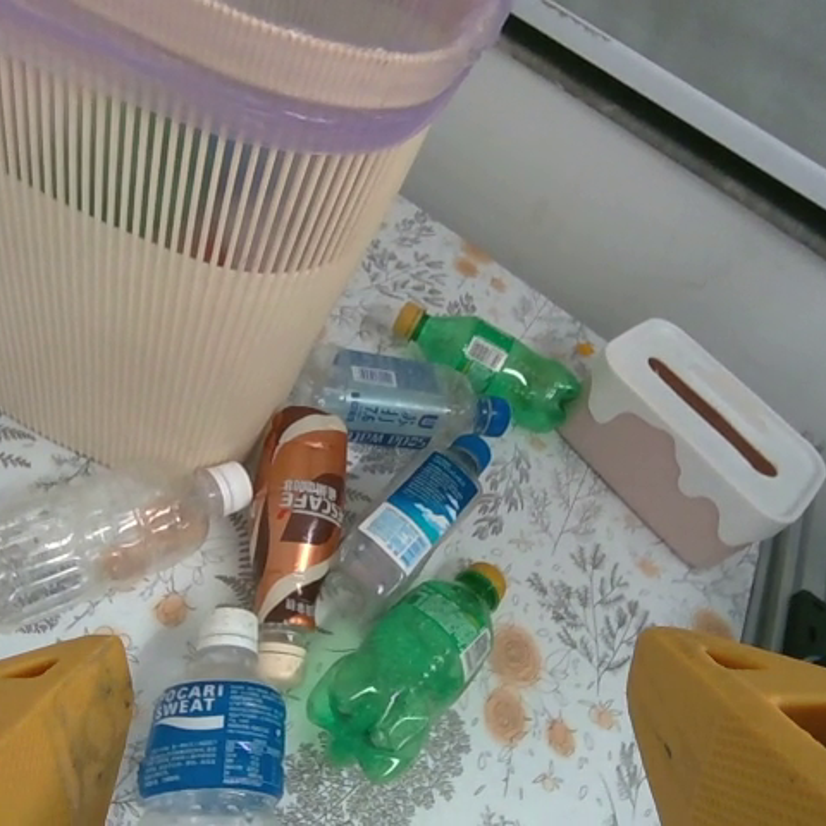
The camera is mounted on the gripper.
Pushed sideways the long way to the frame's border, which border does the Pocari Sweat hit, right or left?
right
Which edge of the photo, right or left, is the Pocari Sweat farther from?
right
